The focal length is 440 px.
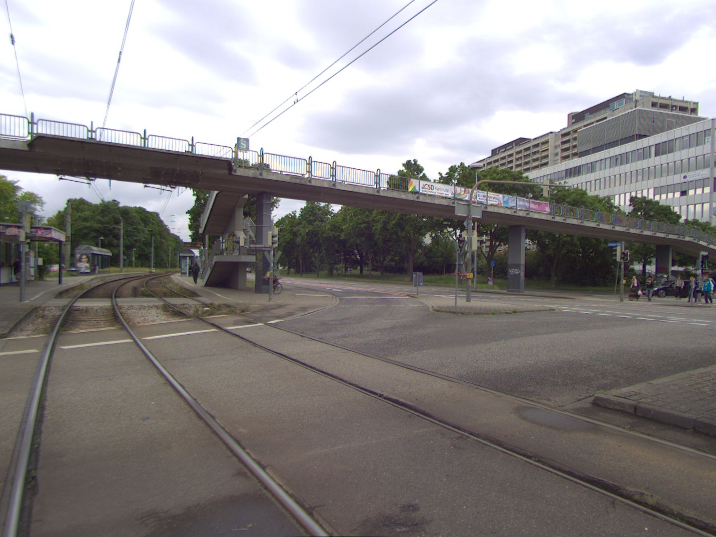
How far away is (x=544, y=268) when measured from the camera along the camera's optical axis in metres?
59.3

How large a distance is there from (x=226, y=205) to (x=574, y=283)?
4083 centimetres

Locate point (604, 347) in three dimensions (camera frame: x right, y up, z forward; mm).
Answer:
(4648, -1424, 8501)

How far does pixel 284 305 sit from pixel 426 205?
49.4ft

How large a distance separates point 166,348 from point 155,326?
2.81 metres

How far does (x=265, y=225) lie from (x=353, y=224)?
44180 mm

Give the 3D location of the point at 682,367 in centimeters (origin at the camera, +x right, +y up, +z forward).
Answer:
(495, -146, 692)

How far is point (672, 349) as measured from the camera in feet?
27.4

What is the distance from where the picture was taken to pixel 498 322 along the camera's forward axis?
11503mm

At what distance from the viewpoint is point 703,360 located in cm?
741

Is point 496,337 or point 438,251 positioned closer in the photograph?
point 496,337

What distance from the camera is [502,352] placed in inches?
312

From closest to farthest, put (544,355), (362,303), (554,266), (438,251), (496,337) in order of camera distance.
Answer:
(544,355)
(496,337)
(362,303)
(554,266)
(438,251)

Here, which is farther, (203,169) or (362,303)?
(203,169)

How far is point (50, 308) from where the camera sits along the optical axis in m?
14.7

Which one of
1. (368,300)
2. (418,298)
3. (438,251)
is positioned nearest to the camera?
(368,300)

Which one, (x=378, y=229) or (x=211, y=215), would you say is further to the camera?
(x=378, y=229)

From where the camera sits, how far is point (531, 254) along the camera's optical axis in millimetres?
53248

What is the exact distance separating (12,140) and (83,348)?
13.4m

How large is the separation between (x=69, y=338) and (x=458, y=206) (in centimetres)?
1577

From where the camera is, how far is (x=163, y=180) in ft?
69.5

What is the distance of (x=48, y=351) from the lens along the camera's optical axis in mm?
7271

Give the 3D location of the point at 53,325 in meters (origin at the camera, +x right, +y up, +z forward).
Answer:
(-7.75, -1.38, 10.90)
